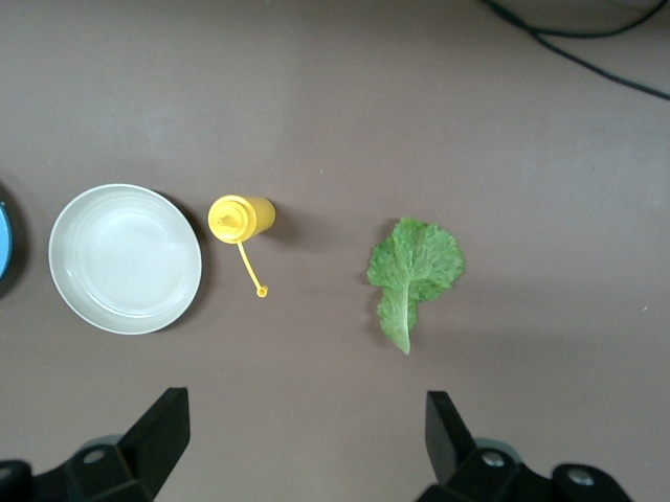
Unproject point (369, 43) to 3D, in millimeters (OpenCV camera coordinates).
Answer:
(39, -263, 505)

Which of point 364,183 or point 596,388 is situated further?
point 596,388

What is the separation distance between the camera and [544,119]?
0.52 m

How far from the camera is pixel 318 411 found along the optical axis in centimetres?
57.7

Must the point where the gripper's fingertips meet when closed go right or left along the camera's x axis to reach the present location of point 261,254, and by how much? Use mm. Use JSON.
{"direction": "left", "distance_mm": 92}

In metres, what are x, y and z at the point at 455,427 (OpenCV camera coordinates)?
(0.035, 0.052, 0.120)

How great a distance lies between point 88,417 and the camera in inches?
22.84

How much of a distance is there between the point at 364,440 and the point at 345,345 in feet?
0.48

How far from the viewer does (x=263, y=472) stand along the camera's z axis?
0.59 metres

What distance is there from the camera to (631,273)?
0.55 metres

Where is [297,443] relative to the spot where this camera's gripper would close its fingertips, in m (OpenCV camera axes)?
(-0.047, 0.218, 0.420)

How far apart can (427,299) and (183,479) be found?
1.461 ft

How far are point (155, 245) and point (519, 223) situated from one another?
0.48 meters

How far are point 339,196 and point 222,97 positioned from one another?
195mm

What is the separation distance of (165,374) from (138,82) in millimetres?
396

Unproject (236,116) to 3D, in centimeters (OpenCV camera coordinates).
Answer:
(-13.0, -17.5, 51.9)

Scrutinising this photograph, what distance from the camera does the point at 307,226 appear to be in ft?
1.77

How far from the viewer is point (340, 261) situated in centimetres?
54.6

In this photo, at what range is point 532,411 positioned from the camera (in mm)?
574

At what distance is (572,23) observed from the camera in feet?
1.64

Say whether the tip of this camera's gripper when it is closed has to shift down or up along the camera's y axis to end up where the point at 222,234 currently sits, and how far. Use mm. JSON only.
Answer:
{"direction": "up", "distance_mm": 77}

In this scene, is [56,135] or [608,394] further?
[608,394]

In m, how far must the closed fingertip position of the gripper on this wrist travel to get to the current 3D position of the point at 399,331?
0.37

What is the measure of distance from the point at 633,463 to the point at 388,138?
1.920 feet
